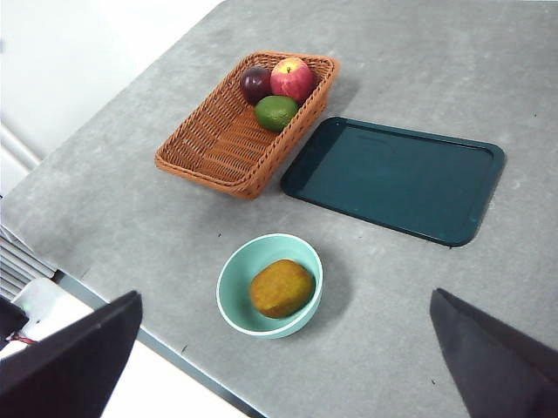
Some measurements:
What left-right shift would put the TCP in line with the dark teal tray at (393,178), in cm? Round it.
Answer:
Right by 14 cm
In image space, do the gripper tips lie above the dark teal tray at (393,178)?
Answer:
No
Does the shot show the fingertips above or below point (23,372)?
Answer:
Above
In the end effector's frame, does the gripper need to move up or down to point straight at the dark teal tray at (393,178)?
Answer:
Down
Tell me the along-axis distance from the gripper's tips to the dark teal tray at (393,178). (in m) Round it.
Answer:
0.40 m
